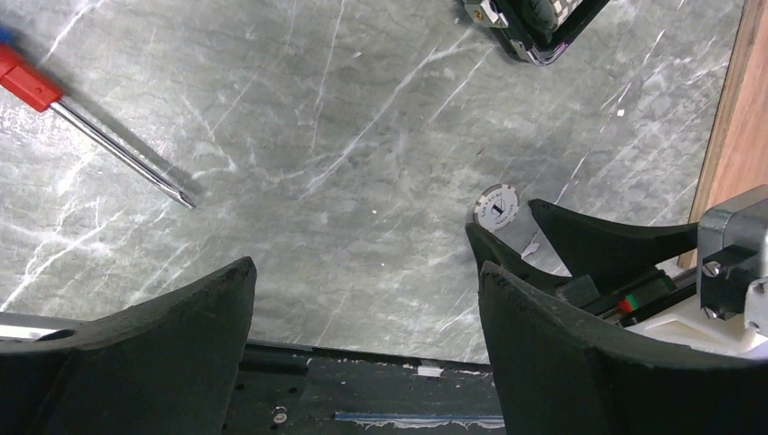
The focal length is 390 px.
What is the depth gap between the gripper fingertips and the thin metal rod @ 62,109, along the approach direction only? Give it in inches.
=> Around 2.6 inches to go.
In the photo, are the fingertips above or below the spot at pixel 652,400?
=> In the photo, the fingertips are above the spot at pixel 652,400.
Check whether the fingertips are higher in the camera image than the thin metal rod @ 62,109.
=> No.
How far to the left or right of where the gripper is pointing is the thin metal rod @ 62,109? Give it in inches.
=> Best guess: 5.4 inches left.
